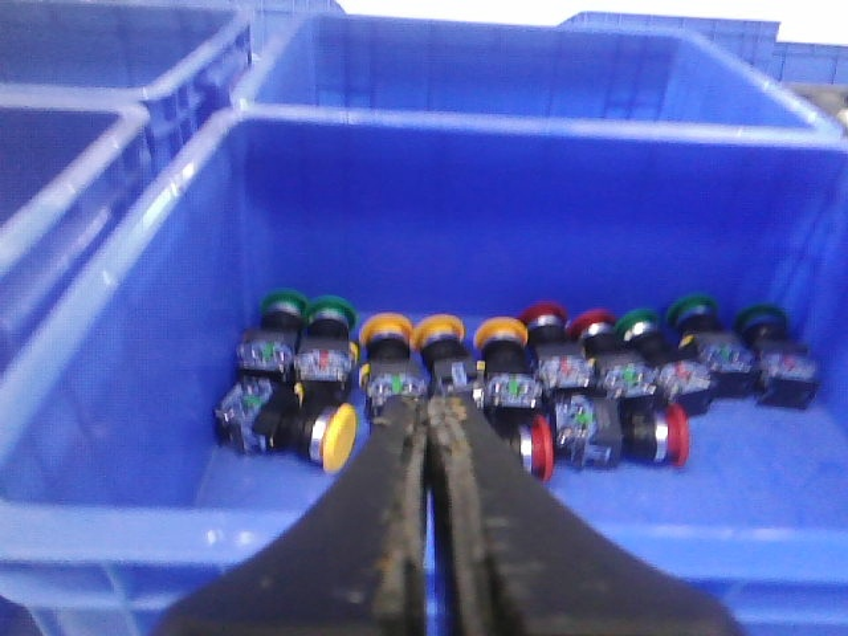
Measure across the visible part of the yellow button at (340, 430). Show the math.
Actual size: about 4.0 cm
Opposite edges: (328, 472), (349, 404)
Apparent size = sqrt((349 - 328)^2 + (472 - 404)^2) = 71 px
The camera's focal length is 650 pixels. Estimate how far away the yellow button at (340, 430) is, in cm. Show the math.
Distance from the camera = focal length * actual size / apparent size = 650 * 4.0 / 71 = 36.6 cm
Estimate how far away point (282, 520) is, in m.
0.171
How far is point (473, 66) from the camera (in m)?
0.695
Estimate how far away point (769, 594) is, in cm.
18.5
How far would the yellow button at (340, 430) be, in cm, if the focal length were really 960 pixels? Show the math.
Distance from the camera = focal length * actual size / apparent size = 960 * 4.0 / 71 = 54.1 cm
